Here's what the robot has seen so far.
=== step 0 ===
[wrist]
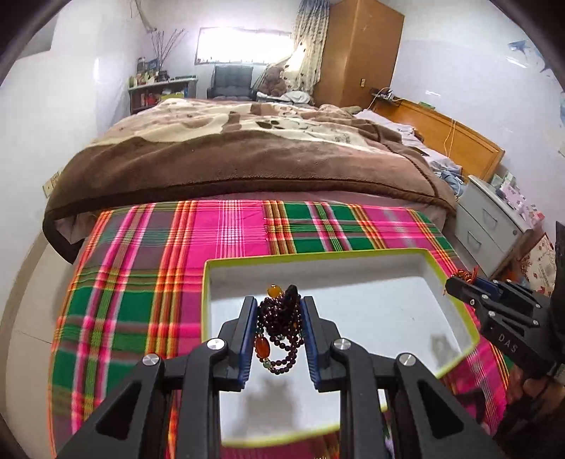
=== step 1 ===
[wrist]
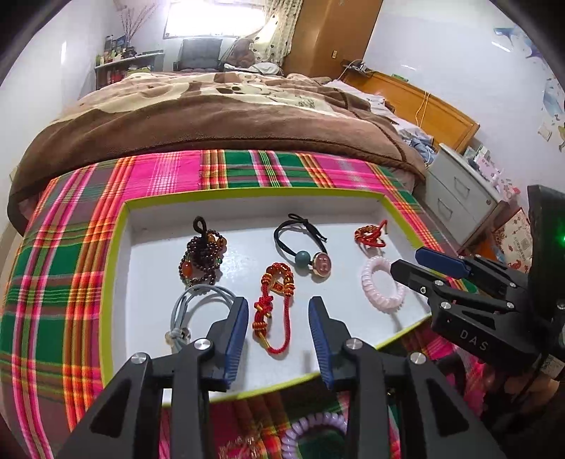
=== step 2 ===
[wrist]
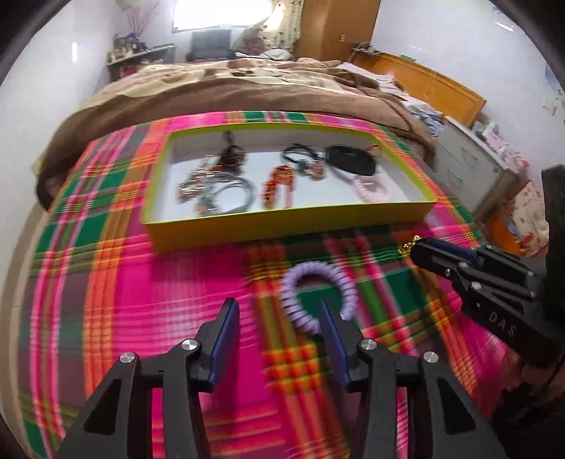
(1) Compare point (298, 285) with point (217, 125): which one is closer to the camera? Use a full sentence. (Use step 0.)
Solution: Looking at point (298, 285) and point (217, 125), what sits nearer the lens is point (298, 285).
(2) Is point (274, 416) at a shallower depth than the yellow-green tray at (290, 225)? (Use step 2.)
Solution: yes
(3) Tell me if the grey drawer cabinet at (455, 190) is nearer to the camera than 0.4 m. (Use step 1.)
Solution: no
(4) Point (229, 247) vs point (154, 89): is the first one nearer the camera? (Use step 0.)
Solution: yes
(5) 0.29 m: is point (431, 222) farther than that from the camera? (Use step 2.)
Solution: no
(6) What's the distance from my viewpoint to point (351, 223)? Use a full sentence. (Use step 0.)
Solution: Relative to the camera, point (351, 223) sits at a depth of 0.317 m.
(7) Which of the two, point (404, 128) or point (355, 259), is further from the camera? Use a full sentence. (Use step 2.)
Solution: Checking point (404, 128) against point (355, 259), the farther from the camera turns out to be point (404, 128).
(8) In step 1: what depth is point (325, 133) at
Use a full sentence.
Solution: The estimated depth of point (325, 133) from the camera is 0.637 m.
